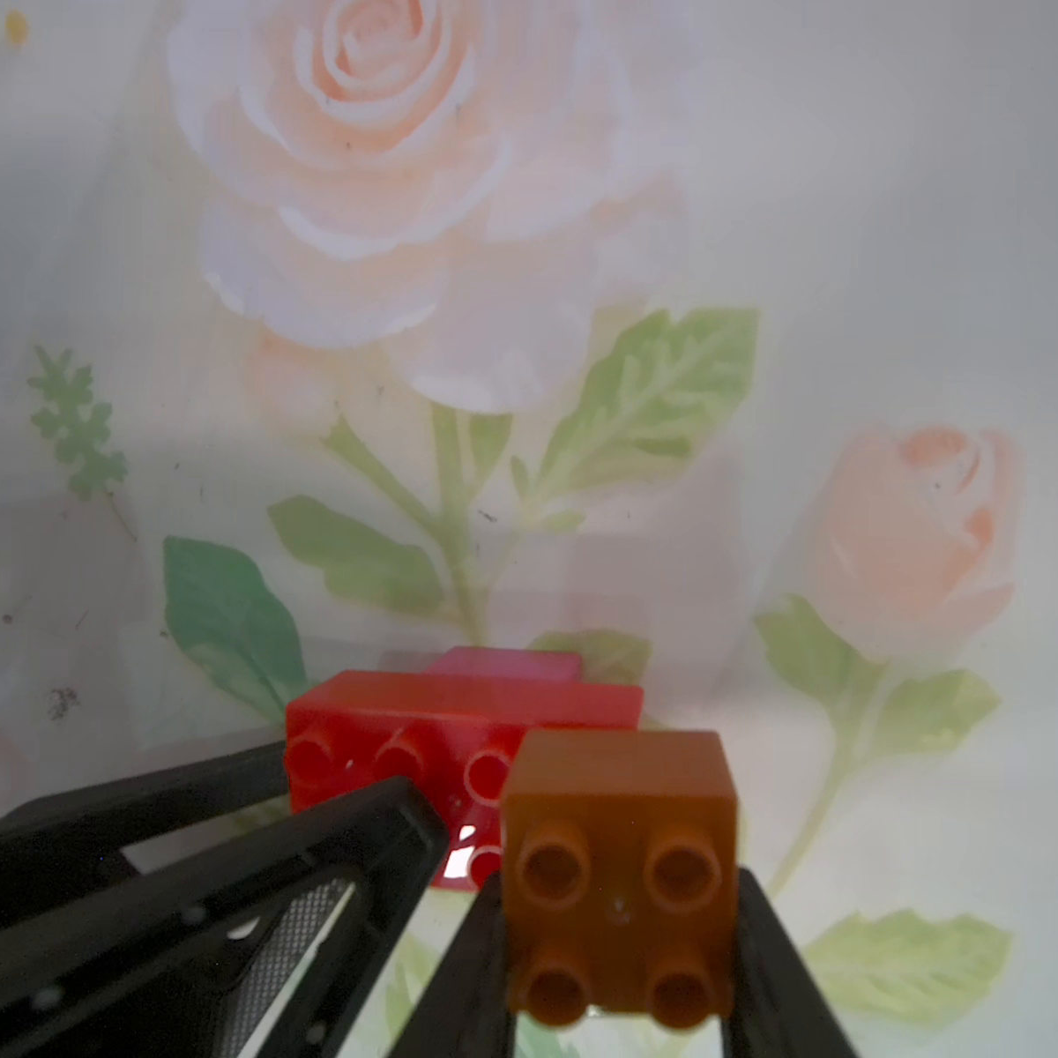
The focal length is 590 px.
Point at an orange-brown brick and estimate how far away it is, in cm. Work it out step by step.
Pixel: (617, 802)
Edge pixels: (503, 879), (736, 879)
Size in pixels = 736 - 503 = 233 px
Real size: about 3.1 cm
Distance = focal length * real size / size in pixels = 590 * 3.1 / 233 = 7.8 cm
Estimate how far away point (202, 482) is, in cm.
14.8
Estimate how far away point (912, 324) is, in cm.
12.5
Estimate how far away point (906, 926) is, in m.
0.140
